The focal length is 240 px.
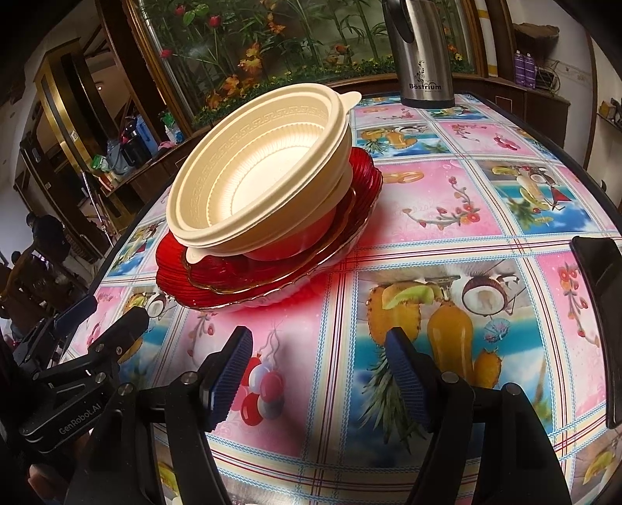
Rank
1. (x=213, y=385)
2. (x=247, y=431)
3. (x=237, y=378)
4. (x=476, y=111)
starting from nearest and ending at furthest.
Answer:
(x=213, y=385) < (x=237, y=378) < (x=247, y=431) < (x=476, y=111)

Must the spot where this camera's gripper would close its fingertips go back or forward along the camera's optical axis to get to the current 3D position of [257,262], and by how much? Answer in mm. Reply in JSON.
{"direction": "forward", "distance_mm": 54}

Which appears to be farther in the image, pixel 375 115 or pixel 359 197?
pixel 375 115

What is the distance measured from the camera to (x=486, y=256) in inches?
5.63

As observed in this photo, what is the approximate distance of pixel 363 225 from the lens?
0.142 m

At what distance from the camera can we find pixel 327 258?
0.143 meters

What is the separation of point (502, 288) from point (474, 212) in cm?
8.0

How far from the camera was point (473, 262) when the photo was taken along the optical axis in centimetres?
14.4

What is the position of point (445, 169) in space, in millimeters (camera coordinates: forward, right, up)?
(220, 141, 108)

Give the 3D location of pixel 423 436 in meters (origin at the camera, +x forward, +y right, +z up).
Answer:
(0.089, 0.054, -0.085)

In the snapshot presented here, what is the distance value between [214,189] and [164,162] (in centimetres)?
150.4

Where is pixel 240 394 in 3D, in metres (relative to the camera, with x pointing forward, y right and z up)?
(0.131, -0.049, -0.081)

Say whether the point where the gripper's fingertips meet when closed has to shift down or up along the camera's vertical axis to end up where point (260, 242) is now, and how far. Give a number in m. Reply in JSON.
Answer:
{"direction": "up", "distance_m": 0.050}

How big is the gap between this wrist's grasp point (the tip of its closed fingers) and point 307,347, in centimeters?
2.0

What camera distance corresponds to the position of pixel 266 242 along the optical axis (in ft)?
0.420

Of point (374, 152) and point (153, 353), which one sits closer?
point (153, 353)

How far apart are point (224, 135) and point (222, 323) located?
16.3 cm

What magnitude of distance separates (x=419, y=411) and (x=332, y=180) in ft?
0.380

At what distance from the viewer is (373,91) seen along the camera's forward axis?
95.8cm

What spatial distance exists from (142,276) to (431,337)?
33.2cm

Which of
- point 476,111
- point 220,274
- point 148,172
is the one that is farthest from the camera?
point 148,172

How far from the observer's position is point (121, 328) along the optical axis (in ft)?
0.347

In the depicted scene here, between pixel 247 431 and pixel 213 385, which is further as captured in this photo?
pixel 247 431

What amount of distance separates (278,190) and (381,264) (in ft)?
0.310

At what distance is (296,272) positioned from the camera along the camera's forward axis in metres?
0.143

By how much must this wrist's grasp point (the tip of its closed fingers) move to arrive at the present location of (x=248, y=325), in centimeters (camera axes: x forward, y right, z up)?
(3.5, -5.0, -0.6)

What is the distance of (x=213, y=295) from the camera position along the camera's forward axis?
148 millimetres
